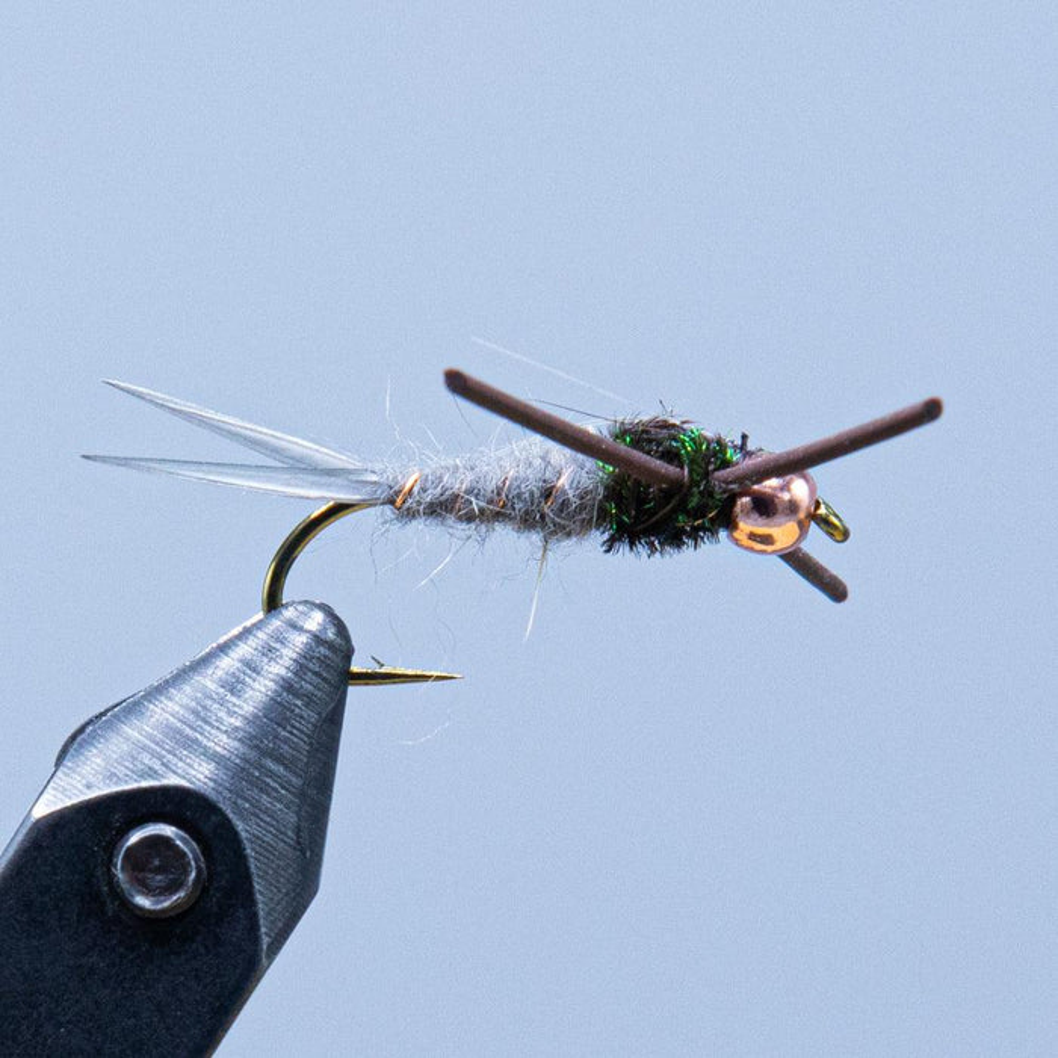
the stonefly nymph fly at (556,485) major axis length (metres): 0.030
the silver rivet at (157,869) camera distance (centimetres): 5.7
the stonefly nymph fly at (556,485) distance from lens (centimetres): 7.3
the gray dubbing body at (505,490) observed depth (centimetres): 7.3
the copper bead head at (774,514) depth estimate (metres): 0.070
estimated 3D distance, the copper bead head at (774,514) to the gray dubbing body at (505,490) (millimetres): 10
